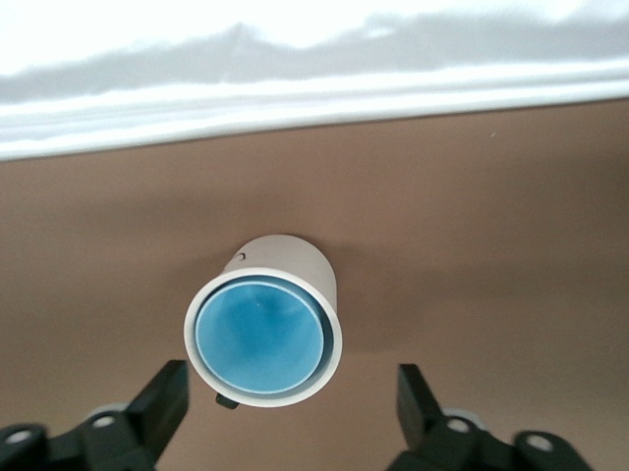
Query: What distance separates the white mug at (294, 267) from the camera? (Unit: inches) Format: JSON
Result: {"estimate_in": 8.6}
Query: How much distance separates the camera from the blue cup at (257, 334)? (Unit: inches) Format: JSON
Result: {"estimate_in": 8.6}
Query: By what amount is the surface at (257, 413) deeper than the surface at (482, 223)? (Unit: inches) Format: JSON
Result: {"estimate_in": 2.4}
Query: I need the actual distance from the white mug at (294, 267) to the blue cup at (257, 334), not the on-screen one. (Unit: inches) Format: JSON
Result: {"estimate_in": 1.7}
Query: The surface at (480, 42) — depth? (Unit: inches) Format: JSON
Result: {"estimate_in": 9.2}
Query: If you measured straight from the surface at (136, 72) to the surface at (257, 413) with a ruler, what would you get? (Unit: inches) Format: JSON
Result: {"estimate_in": 11.2}
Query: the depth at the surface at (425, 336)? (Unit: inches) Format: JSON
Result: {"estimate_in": 11.8}
